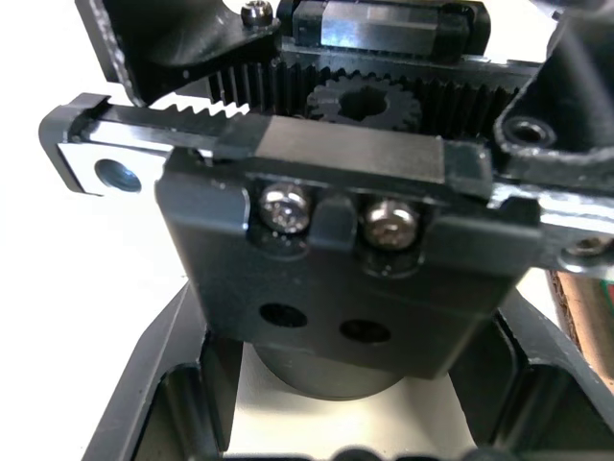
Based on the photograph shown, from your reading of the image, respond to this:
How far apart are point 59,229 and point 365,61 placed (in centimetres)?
10.4

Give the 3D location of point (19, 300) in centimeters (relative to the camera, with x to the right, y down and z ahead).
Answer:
(-7.7, 1.9, 10.0)

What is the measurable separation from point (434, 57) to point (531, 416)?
0.206 feet

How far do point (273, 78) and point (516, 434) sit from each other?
7.4cm

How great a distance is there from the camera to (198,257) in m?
0.051

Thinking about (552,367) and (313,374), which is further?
(313,374)

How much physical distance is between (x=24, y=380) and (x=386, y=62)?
10.3cm

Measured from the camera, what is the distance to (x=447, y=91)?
0.209 feet

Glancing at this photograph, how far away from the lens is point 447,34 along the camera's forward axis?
2.43 inches

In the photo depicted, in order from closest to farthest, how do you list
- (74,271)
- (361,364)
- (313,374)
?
(361,364) < (313,374) < (74,271)

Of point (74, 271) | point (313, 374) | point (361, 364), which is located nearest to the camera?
point (361, 364)

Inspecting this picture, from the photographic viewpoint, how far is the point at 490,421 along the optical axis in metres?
0.066

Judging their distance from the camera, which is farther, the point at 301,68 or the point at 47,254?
the point at 47,254

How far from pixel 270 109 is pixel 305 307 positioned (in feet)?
0.124

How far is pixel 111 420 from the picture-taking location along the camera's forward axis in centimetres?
5.4

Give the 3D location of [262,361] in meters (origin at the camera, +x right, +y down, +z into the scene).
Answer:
(-0.011, 0.032, 0.091)

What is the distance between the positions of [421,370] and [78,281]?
0.094 m

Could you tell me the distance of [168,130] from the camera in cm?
5.6

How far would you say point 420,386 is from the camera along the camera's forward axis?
3.54 inches

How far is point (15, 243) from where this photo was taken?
11.1 centimetres

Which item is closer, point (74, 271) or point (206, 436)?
point (206, 436)

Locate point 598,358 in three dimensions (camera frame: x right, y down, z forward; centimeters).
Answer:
(7.1, 3.2, 9.2)

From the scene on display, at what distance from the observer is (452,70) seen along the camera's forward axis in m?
0.062
